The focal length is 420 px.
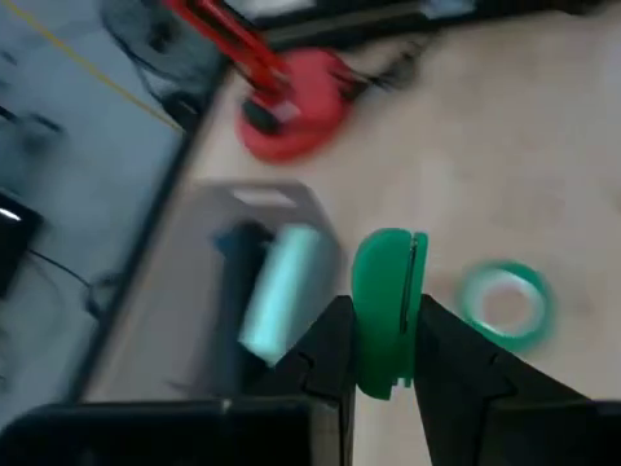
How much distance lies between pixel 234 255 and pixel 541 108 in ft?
0.960

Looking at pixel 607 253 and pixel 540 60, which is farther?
pixel 540 60

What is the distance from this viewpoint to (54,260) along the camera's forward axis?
6.978 feet

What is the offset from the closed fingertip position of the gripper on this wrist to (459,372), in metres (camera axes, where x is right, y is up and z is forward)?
(0.006, -0.002, -0.043)

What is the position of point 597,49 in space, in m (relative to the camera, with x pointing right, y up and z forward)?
(0.251, 0.160, 0.347)

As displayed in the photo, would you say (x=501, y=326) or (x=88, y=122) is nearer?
(x=501, y=326)

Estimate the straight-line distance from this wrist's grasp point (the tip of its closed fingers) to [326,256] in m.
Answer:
0.235

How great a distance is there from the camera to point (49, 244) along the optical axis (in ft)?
7.259

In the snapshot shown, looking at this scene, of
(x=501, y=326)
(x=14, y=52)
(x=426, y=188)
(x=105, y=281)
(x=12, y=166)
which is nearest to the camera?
(x=501, y=326)

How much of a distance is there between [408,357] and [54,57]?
401.6 centimetres

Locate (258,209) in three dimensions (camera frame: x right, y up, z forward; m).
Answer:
(-0.046, 0.021, 0.377)

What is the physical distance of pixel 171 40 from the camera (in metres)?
2.010

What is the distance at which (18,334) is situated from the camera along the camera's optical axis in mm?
1966

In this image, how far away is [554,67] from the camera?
0.359 metres

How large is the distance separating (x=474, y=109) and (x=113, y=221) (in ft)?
6.563

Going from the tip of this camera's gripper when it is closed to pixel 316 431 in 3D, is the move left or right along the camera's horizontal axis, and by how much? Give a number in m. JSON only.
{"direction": "left", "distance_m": 0.018}

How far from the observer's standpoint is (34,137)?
9.340 feet

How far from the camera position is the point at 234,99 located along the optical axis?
55.1 centimetres

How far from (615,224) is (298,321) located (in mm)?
240

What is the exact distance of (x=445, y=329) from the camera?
81mm

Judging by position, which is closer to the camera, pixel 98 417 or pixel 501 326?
pixel 98 417

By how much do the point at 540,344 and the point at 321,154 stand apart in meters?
0.272

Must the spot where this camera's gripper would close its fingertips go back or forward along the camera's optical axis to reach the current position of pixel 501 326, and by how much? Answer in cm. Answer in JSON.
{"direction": "forward", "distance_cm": 16.0}

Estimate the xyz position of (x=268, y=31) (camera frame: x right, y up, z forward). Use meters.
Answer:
(-0.054, 0.264, 0.556)

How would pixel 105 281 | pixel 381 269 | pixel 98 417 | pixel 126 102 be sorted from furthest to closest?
pixel 126 102, pixel 105 281, pixel 381 269, pixel 98 417

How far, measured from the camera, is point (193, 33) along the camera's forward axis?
6.543 feet

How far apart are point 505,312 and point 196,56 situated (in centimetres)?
214.5
